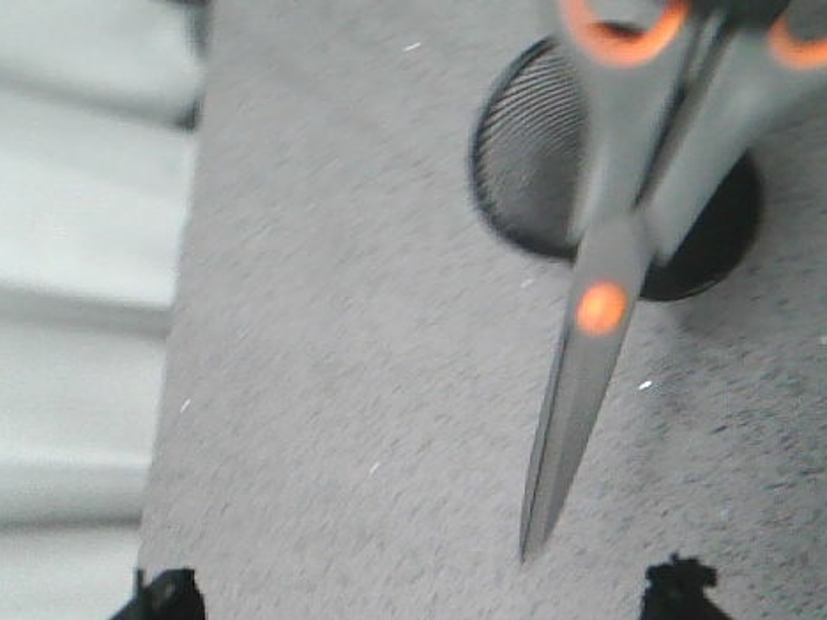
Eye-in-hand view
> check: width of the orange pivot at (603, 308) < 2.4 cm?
Yep.
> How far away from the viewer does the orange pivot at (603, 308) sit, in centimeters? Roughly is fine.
21 cm.
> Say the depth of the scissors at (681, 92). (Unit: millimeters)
181 mm.
